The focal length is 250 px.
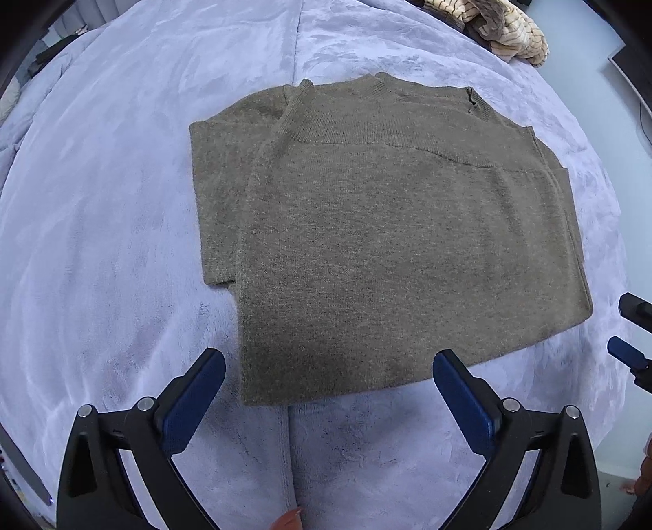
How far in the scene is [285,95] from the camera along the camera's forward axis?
0.190 metres

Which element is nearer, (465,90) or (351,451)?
(351,451)

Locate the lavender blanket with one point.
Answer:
[102, 244]

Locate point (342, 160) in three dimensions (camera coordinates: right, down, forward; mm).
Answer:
(11, -92, 184)

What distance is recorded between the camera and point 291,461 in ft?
0.479

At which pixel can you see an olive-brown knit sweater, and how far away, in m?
(387, 244), 0.178 m

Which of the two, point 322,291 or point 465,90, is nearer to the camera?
point 322,291

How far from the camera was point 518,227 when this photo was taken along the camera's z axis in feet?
0.666

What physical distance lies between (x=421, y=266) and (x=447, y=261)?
0.025m

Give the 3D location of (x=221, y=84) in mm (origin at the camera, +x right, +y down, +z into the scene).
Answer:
(-112, -204, 192)

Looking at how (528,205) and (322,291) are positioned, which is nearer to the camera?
(322,291)

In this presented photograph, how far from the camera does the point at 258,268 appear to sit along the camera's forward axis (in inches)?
6.39

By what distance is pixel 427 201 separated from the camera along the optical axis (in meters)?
0.189

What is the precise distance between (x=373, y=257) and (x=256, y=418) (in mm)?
140

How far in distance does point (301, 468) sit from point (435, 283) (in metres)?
0.173

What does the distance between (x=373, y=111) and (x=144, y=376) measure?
0.975 feet

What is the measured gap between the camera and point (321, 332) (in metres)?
0.161

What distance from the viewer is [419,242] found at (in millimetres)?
182

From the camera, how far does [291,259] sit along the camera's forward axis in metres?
0.168
